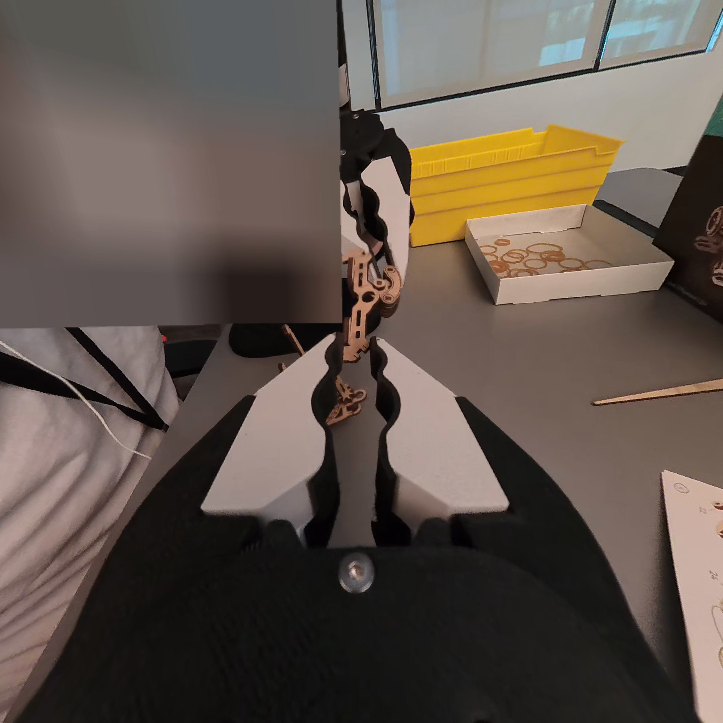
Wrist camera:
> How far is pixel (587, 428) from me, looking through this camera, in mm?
225 mm.
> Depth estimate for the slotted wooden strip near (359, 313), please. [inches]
6.4 in.
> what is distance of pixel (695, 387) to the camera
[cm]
23.3 cm.
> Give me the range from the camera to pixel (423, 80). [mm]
2175 mm.
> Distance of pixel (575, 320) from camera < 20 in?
Yep.
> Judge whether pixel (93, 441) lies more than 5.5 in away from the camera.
Yep.
